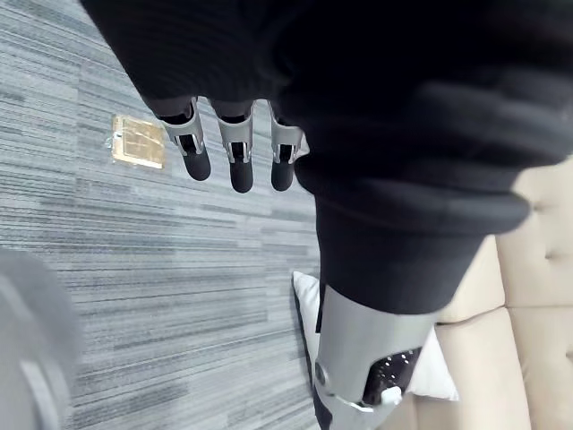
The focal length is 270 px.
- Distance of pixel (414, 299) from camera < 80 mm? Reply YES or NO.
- YES
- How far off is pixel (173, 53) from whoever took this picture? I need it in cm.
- approximately 6.9 cm
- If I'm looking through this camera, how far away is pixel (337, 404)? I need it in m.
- approximately 0.078 m
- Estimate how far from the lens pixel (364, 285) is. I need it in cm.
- approximately 6.4 cm
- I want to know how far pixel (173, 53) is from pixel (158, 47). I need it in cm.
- approximately 0.3 cm
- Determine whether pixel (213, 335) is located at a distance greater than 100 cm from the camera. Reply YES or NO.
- NO
